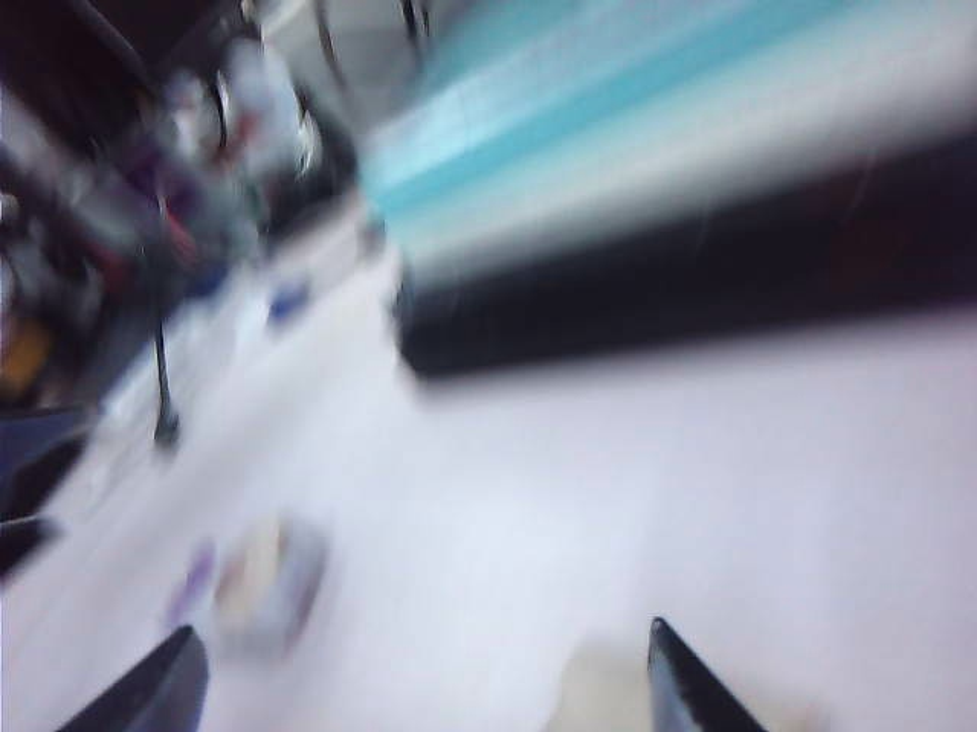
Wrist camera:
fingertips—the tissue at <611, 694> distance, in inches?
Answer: The gap is 5.2 inches.
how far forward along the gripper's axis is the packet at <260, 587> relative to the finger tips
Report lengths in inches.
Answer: Still 6.1 inches.
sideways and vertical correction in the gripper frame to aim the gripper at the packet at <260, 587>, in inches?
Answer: Move the gripper 4.1 inches to the left and 6.8 inches down.
